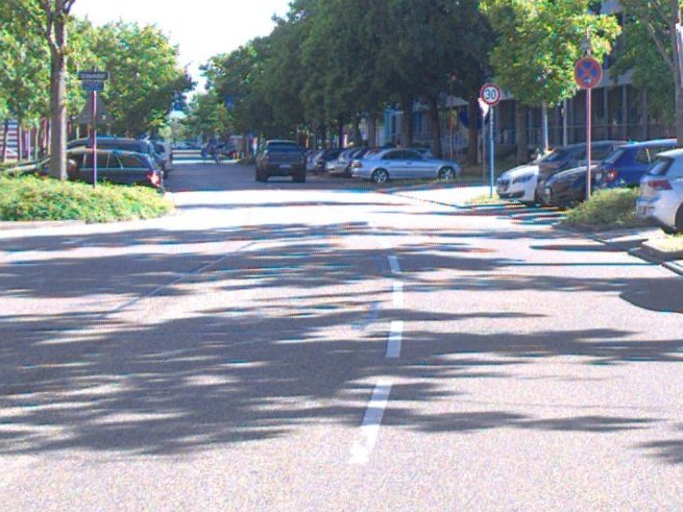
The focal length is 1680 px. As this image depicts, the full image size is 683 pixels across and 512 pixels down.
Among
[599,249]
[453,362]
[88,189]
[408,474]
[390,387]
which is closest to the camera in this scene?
[408,474]

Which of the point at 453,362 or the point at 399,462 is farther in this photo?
the point at 453,362

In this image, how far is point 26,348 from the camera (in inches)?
560

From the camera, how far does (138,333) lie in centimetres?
1504

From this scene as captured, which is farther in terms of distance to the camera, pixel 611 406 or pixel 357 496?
pixel 611 406

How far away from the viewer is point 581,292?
18.5 m

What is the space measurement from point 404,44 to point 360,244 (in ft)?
135

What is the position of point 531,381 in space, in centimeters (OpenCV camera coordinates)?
(128, 81, 1140)

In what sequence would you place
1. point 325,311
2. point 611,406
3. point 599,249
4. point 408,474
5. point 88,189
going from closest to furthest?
point 408,474 → point 611,406 → point 325,311 → point 599,249 → point 88,189

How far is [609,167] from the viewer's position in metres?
34.5

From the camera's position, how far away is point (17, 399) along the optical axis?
11.3m

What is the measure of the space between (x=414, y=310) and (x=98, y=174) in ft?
76.9

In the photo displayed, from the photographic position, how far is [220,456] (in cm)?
889

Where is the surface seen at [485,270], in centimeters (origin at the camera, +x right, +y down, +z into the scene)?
(183, 19, 2145)

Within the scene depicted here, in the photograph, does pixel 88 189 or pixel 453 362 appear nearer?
pixel 453 362

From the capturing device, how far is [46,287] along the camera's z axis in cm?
2007

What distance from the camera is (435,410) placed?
33.2 feet

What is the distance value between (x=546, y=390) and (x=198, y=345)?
3.87 m

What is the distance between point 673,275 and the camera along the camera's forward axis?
20.9 metres

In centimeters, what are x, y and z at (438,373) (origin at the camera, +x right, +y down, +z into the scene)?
(69, 80, 1200)

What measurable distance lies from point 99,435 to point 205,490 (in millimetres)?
1909

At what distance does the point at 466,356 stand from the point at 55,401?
329cm

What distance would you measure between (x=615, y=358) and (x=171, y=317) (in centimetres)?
507
